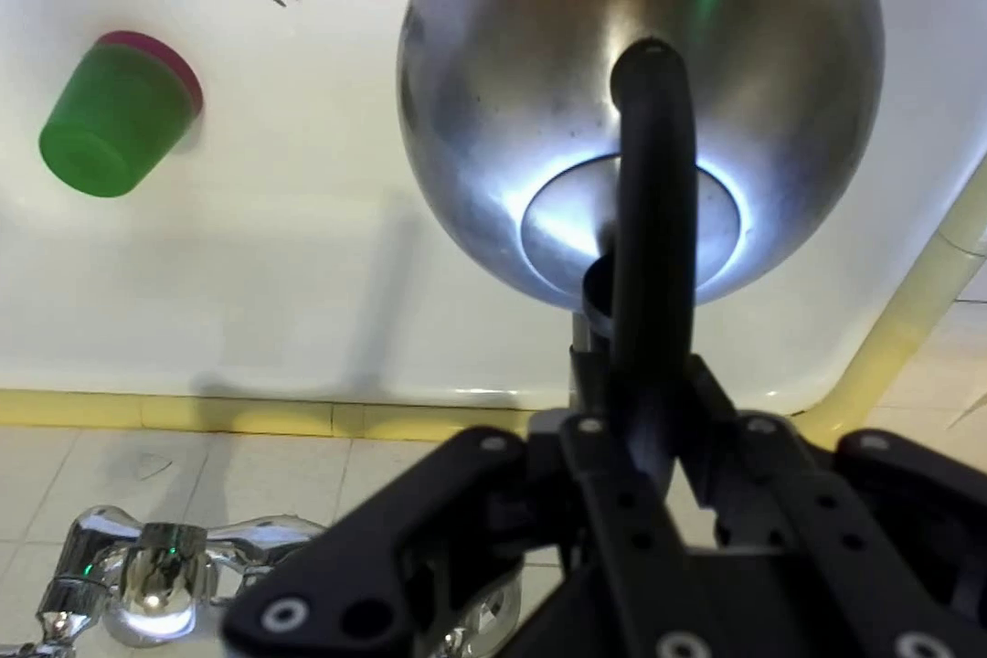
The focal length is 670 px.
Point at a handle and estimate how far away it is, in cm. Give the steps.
Location: (654, 218)
Endpoints: (614, 266), (694, 267)
Size in pixels = √((694 - 614)² + (267 - 266)²) = 80 px
Physical size ≈ 1.7 cm
Depth = focal length × physical size / size in pixels = 670 × 1.7 / 80 = 14.2 cm
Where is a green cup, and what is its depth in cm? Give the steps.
Location: (110, 118)
Endpoints: (59, 179), (175, 51)
Size in pixels = √((175 - 59)² + (179 - 51)²) = 173 px
Physical size ≈ 11.6 cm
Depth = focal length × physical size / size in pixels = 670 × 11.6 / 173 = 44.9 cm
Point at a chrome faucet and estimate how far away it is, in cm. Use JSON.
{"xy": [161, 584], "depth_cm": 35.0}
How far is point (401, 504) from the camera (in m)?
0.103
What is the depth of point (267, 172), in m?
0.530
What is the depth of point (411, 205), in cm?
54.5
